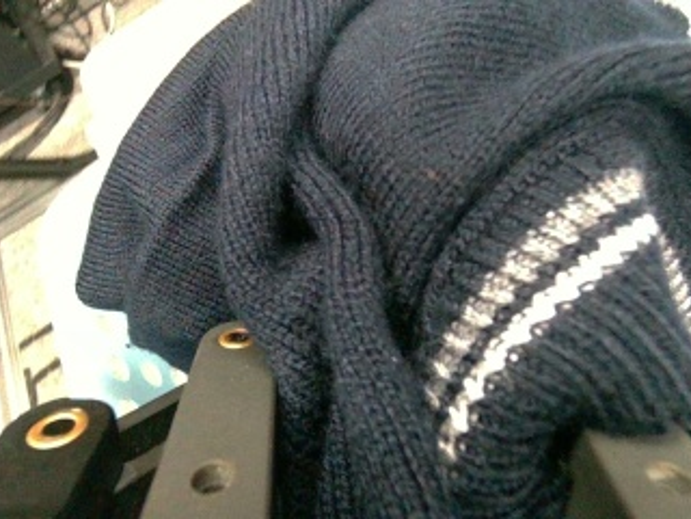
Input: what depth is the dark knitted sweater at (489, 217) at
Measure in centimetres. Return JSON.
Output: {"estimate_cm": 6.5}
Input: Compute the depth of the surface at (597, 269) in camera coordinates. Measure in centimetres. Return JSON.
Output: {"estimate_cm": 6.1}
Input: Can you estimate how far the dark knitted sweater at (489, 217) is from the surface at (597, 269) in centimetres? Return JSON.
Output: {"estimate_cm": 1.5}
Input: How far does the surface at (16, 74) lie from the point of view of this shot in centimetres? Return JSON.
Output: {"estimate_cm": 112.8}
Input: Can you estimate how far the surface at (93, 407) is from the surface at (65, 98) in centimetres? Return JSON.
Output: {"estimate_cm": 139.5}
